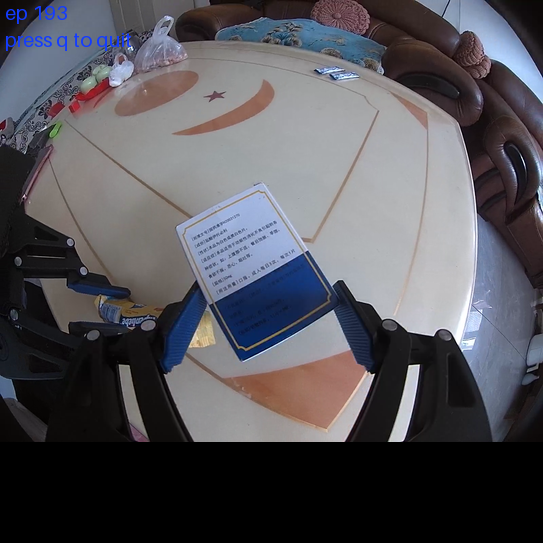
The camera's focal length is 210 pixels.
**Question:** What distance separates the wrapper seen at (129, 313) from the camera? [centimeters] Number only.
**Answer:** 12.2

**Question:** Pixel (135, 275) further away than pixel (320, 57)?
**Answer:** No

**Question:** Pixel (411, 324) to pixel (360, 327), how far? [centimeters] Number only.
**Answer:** 14.1

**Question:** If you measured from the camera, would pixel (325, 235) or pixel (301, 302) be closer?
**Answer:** pixel (301, 302)

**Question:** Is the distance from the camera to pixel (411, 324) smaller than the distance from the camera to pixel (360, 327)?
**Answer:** No

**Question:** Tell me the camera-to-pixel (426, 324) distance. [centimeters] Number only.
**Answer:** 15.3

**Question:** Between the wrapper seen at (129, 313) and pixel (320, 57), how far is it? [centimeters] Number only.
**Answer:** 65.3

